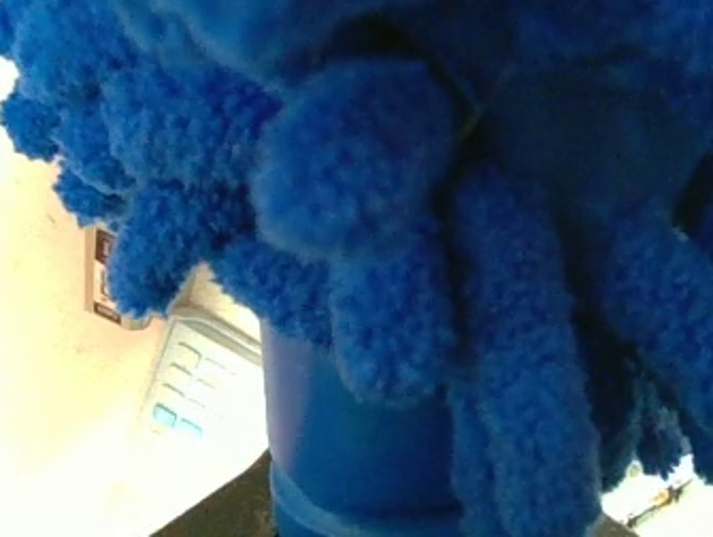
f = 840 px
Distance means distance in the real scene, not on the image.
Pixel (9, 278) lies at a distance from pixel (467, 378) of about 14.4 inches.
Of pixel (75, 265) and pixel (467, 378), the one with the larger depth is pixel (75, 265).
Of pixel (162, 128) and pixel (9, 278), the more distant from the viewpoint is pixel (9, 278).
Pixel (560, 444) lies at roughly 2.4 inches from the camera.
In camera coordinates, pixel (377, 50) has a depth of 2.3 inches.
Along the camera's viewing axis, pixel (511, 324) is 2.4 inches out.
